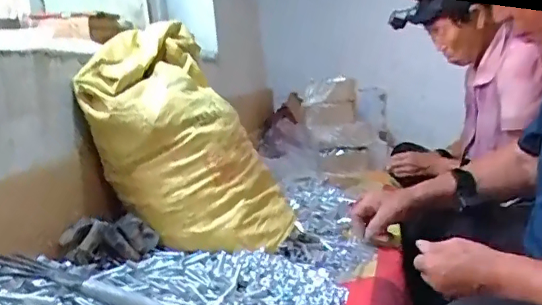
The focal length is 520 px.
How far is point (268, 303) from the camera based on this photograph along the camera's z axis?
0.773 metres

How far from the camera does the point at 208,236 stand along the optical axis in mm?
908

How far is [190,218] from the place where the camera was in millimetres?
897

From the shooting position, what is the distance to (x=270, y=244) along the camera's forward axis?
0.934m

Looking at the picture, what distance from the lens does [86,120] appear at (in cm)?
90.8

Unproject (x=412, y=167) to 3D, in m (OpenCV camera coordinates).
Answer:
(0.436, 0.047, 1.603)

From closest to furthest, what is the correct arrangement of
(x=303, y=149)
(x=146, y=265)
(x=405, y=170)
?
(x=146, y=265), (x=405, y=170), (x=303, y=149)

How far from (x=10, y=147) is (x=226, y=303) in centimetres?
37.7

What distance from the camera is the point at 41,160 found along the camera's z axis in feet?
2.604

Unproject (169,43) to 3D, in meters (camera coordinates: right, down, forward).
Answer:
(-0.202, -0.218, 1.041)

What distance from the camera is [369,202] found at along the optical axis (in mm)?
1064

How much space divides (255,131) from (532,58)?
1780 millimetres

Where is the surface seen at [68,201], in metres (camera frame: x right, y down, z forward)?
(-0.343, 0.083, 0.882)

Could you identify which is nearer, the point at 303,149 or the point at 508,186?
the point at 508,186

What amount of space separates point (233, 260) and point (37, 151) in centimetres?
34.9

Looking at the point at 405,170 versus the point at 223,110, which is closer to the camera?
the point at 223,110

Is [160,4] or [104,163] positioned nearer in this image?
[104,163]

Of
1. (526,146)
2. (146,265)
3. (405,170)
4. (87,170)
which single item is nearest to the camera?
(146,265)

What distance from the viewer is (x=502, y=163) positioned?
1.069m

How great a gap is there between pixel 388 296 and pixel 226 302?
0.999ft

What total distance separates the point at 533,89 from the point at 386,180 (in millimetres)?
572

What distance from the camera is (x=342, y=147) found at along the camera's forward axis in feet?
6.688

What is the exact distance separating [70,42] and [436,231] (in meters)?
0.853
